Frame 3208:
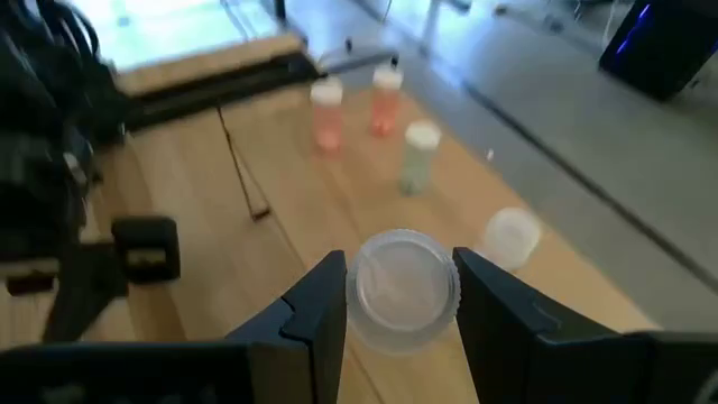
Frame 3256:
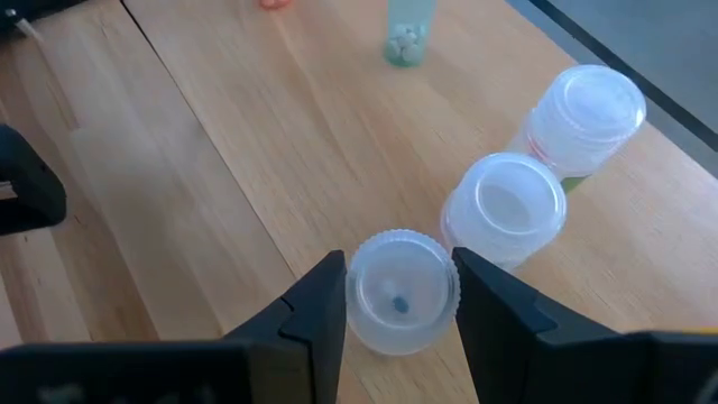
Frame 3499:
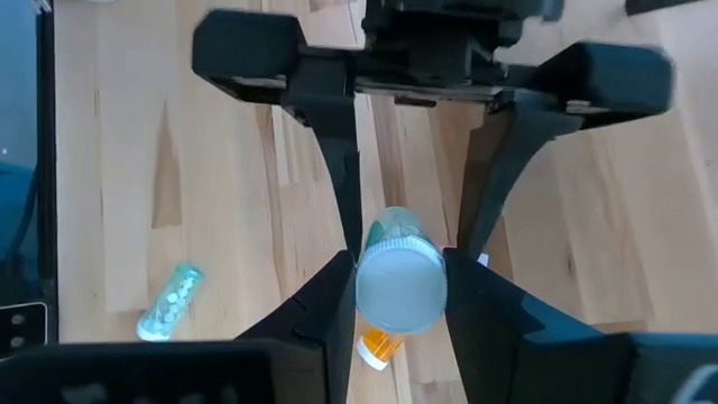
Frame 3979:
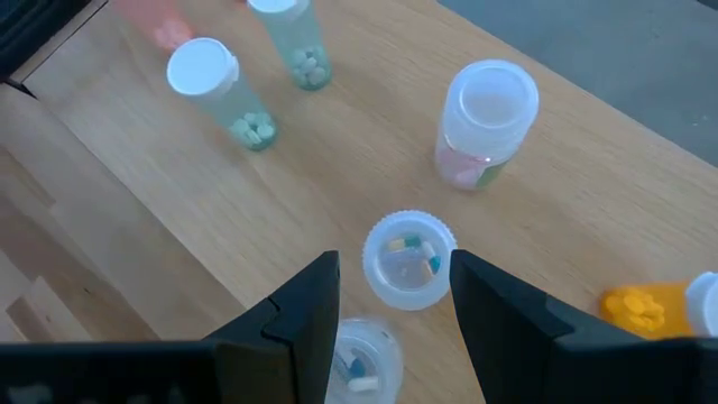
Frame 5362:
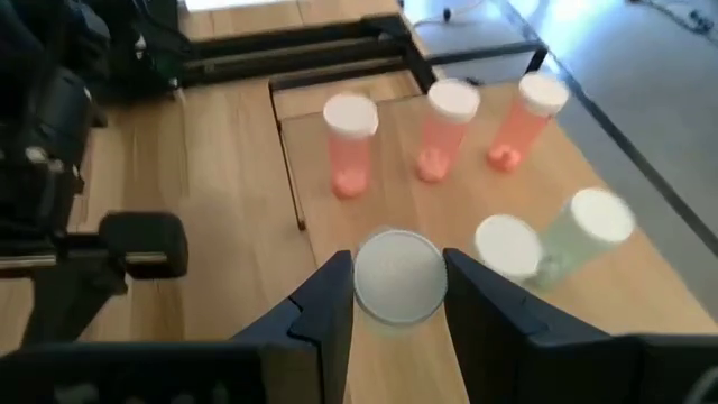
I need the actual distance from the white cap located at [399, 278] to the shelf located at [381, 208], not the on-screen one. That's roughly 12.2 centimeters.
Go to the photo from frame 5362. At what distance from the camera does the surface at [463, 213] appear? Around 21.8 centimeters.
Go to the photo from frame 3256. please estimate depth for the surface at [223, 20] 21.6 centimeters from the camera.
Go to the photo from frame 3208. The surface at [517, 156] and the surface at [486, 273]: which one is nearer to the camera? the surface at [486, 273]
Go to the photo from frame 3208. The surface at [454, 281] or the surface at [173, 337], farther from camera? It would be the surface at [173, 337].
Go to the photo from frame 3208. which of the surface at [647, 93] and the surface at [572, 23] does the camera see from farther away Looks like the surface at [572, 23].
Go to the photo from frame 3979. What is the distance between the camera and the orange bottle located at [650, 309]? Maybe 14.7 centimeters.
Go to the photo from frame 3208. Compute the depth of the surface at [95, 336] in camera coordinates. About 36.8 centimeters from the camera.
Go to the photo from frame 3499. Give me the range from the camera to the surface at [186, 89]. It's roughly 33.3 centimeters from the lens.
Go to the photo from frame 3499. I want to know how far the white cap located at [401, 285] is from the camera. 9.5 centimeters from the camera.
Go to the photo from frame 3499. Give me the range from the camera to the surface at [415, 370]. Depth: 27.1 centimeters.
